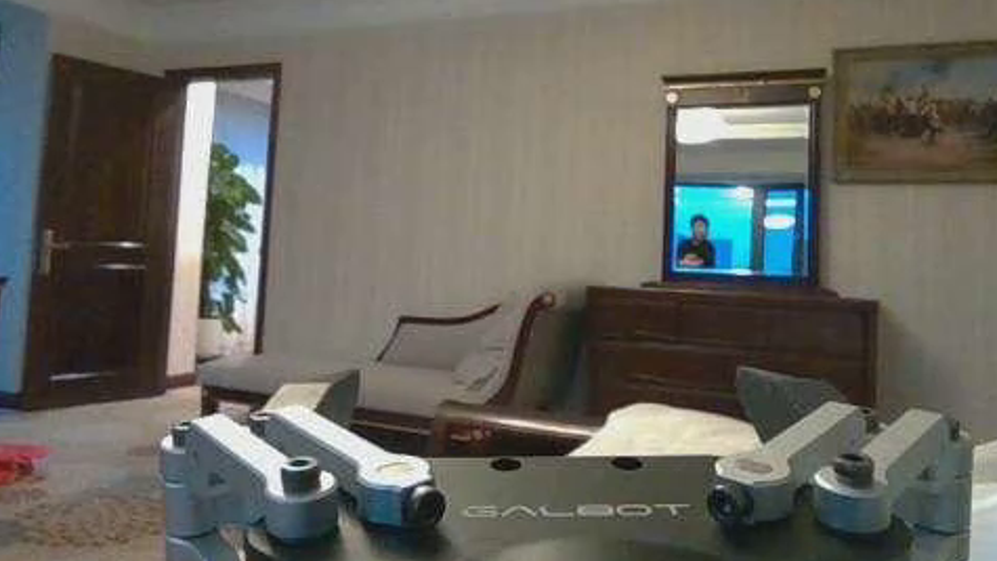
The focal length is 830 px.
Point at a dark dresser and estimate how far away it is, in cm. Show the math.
Pixel: (662, 343)
Endpoints: (584, 350), (876, 350)
Size in the image = 876 - 584 = 292 px
Real size: about 113.6 cm
Depth = focal length * real size / size in the image = 830 * 113.6 / 292 = 322.9 cm
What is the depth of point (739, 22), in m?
3.85
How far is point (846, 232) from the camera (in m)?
3.59
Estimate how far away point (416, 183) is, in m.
4.43
